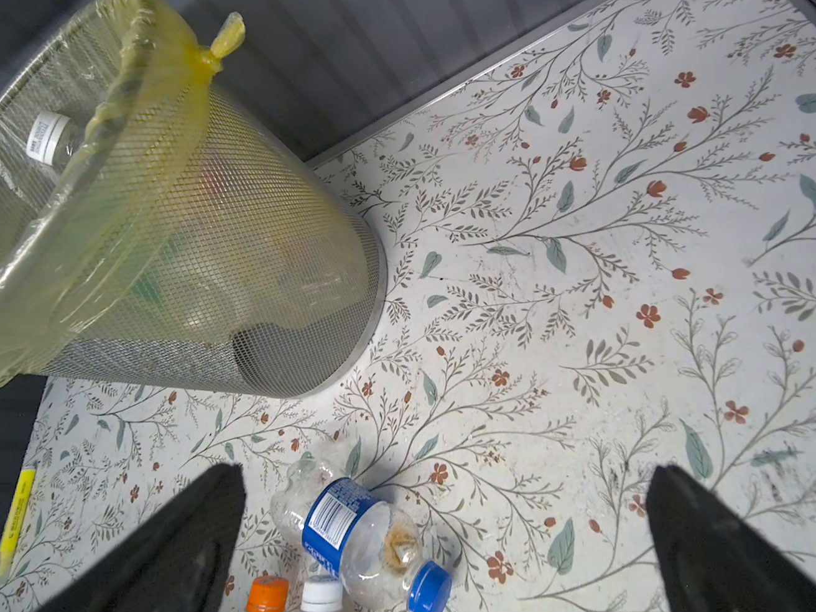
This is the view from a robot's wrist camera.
Input: Where is the blue label vertically relative to where my hand is pointing, in the wrist camera image?
Output: Offset is 22.2 cm down.
Input: Going 9.2 cm along the direction the fingers point: short of the blue label still?
Output: yes
Input: How should I move, left or right, to get my gripper in line with the blue label?
Output: The blue label? left.
